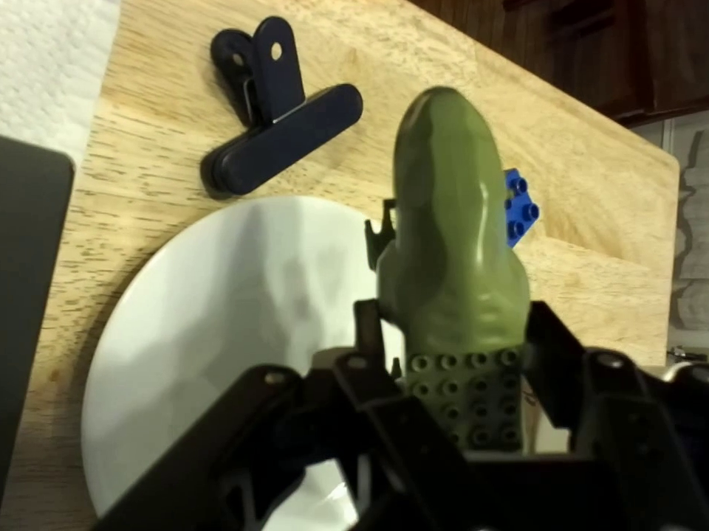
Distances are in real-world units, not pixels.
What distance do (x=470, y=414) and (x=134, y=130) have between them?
0.161 m

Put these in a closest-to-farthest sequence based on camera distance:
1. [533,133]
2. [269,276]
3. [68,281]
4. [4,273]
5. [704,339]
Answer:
[4,273]
[68,281]
[269,276]
[533,133]
[704,339]

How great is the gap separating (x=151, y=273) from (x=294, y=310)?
69mm

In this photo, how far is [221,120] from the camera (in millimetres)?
228

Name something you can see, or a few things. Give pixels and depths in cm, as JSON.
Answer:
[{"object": "dark clip", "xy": [283, 140], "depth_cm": 22.8}, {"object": "green reptile toy", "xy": [453, 221], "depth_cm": 13.8}]

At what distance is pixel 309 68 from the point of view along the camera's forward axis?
25.3cm

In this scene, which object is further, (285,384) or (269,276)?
(269,276)

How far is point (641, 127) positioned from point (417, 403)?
2.210 m

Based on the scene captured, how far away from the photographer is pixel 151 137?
212 millimetres

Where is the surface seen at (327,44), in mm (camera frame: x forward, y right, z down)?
(259, -13, -105)

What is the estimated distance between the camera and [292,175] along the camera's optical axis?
0.813 feet

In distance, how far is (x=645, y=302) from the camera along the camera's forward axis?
0.428m

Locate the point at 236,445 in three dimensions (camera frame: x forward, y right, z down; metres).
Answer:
(0.096, -0.021, 0.032)

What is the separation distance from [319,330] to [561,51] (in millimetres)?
1876

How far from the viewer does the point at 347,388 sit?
114 millimetres

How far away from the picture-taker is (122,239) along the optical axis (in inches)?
8.08

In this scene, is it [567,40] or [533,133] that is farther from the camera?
[567,40]

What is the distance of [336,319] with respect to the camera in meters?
0.256
